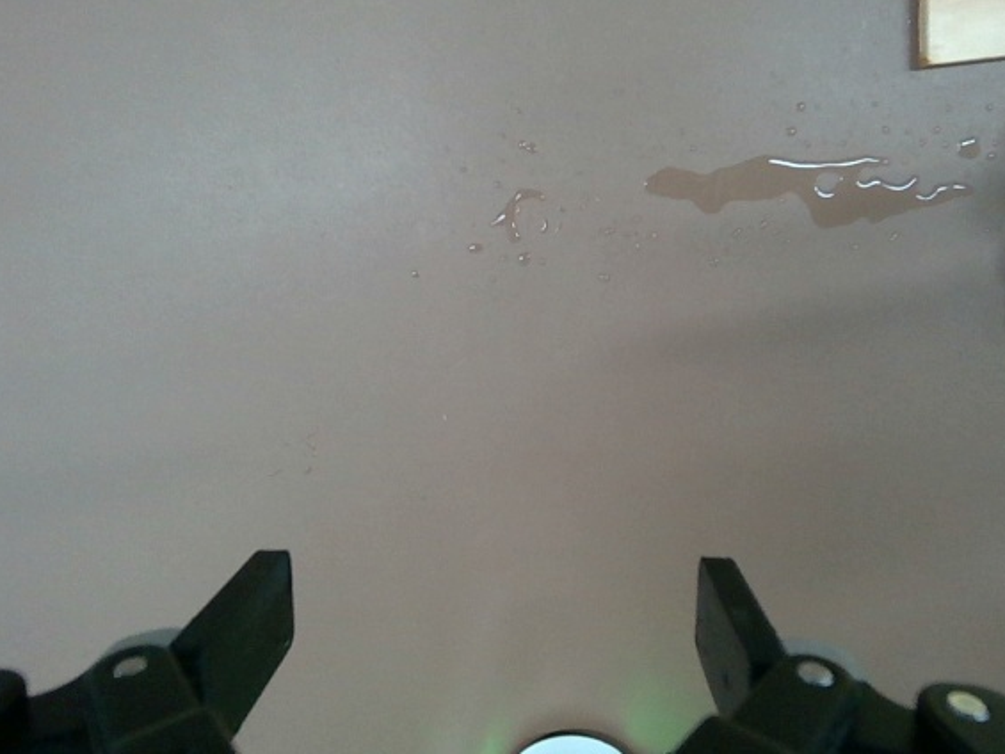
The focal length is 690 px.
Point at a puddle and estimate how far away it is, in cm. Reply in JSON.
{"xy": [840, 192], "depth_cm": 58.4}
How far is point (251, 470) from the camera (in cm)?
64.5
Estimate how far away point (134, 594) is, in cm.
67.6
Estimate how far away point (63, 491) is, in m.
0.65
